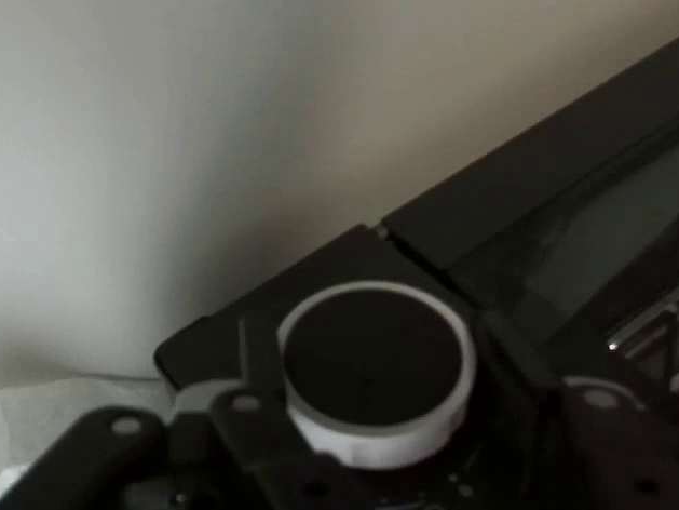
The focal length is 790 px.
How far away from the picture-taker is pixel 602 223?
0.224m

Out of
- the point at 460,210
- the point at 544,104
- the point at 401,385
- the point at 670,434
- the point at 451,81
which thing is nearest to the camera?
the point at 670,434

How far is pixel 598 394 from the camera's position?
0.133 metres

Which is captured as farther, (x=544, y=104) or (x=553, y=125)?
(x=544, y=104)

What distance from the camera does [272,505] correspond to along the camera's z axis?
0.093 m

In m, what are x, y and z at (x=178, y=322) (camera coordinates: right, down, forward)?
(-0.046, 0.019, 0.222)

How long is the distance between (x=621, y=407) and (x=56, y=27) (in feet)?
0.433

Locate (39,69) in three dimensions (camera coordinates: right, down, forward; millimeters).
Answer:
(-65, -41, 167)

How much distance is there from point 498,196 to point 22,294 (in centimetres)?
12.8

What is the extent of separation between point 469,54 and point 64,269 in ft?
0.438

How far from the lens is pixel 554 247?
0.711 ft

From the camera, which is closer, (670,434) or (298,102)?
(670,434)

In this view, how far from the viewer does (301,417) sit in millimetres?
153

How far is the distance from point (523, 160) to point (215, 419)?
0.463 feet

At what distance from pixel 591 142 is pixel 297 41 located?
8.7 centimetres

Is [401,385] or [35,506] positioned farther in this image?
[401,385]

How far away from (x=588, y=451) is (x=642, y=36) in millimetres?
216

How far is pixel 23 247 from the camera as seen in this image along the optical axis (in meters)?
0.183

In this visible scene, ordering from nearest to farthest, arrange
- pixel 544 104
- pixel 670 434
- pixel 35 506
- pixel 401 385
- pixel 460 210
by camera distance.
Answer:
pixel 35 506, pixel 670 434, pixel 401 385, pixel 460 210, pixel 544 104

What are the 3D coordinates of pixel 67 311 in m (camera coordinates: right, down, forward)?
(-0.071, 0.015, 0.198)

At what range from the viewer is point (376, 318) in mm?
170

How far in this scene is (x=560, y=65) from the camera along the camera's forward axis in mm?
269

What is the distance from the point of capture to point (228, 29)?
7.51 inches
